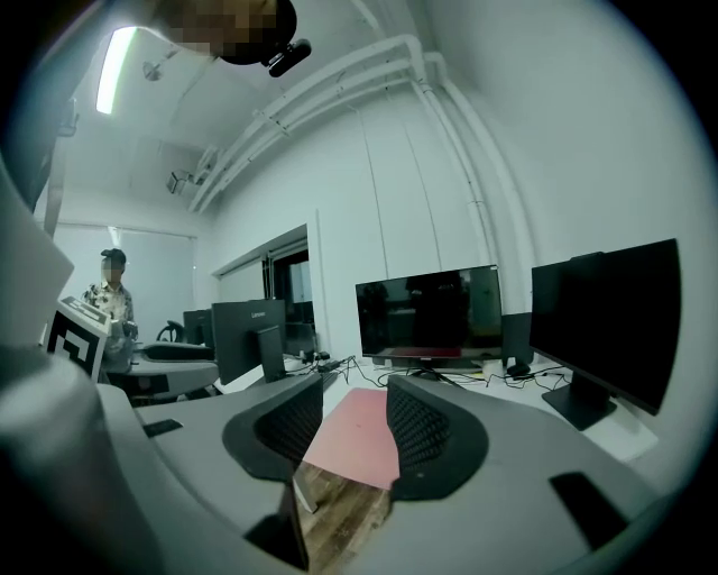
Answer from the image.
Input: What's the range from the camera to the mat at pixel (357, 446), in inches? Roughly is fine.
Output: 14 inches
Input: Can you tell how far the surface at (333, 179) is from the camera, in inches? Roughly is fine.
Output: 45 inches
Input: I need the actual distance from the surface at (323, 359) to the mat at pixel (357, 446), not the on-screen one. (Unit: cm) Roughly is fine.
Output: 68 centimeters
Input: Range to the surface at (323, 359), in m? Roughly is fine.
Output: 1.00 meters
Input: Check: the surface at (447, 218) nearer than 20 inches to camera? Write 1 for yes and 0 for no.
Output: 0
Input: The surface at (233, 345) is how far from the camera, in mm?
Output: 582 millimeters
